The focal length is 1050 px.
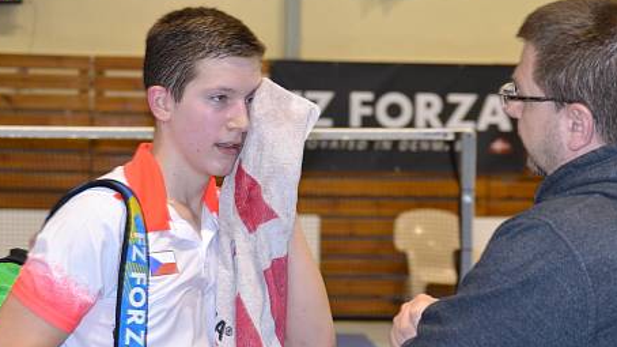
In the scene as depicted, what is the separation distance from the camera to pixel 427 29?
441 inches

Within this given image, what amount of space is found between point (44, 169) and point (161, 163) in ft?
28.8

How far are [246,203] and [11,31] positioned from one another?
892 centimetres

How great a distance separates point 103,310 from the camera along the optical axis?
2084 millimetres

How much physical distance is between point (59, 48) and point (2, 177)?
1.44 metres

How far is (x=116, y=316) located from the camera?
2040mm

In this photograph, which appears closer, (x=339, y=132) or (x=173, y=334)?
(x=173, y=334)

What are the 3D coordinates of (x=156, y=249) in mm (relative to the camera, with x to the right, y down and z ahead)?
(-313, 157, 2180)

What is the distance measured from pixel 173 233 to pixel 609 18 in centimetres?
99

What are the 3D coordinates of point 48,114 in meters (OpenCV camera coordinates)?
(-2.66, -0.60, 10.80)

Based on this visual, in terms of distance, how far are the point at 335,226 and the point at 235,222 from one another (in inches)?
342

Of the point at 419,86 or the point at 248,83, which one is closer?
the point at 248,83

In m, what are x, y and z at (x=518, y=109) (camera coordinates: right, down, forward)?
(0.42, -0.13, 2.06)

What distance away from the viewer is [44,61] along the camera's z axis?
10668 millimetres

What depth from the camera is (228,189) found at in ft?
8.02

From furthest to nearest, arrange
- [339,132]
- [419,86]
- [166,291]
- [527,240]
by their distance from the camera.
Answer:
[419,86]
[339,132]
[166,291]
[527,240]

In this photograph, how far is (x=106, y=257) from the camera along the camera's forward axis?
80.6 inches

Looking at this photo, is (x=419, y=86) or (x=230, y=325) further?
(x=419, y=86)

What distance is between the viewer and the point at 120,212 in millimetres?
2075

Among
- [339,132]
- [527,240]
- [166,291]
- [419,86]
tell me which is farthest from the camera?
[419,86]

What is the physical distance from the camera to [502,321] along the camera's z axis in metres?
1.77

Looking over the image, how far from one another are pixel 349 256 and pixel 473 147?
478 cm

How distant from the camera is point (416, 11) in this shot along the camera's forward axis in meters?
11.2
